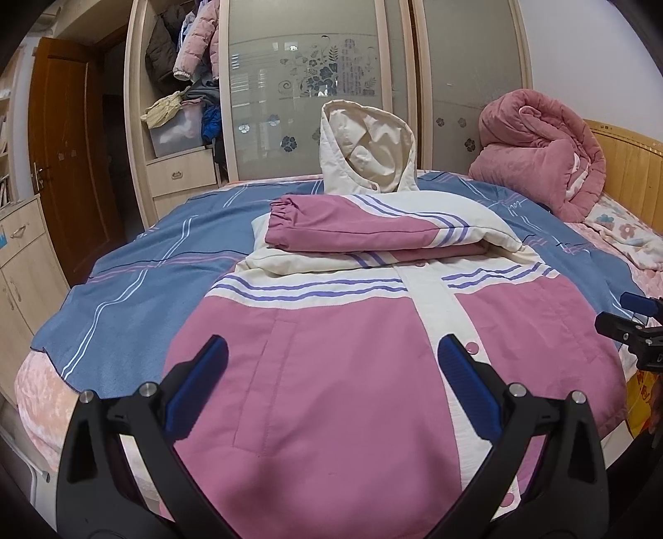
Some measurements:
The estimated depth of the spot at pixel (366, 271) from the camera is 34.0 centimeters.
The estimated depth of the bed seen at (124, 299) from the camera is 29.6 centimeters.
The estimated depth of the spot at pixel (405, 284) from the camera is 31.3 centimeters.
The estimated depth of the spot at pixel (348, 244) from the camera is 33.9 centimeters.
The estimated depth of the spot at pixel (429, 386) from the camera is 19.0 centimeters.
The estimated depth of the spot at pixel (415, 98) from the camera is 106.4 centimeters.
